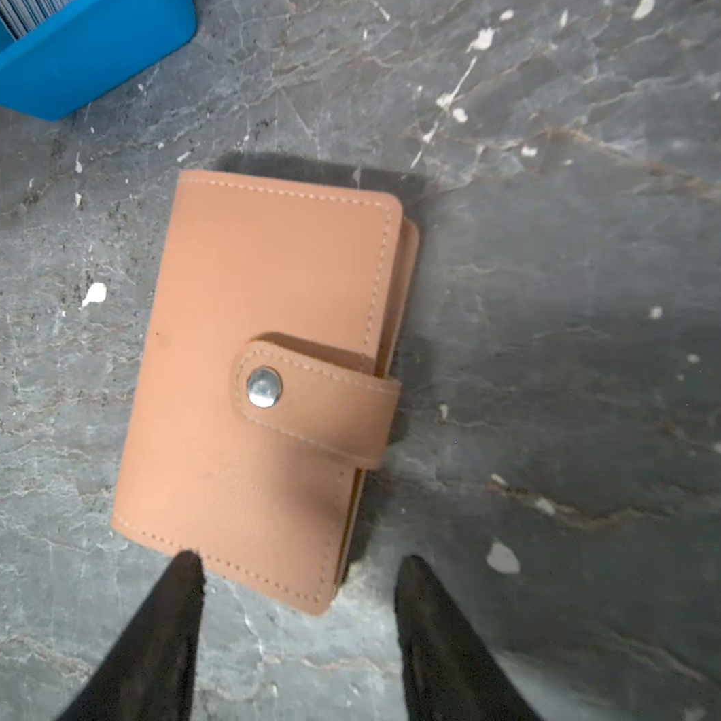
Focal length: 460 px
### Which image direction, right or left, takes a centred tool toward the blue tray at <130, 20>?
left

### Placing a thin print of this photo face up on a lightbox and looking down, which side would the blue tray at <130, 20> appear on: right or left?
left

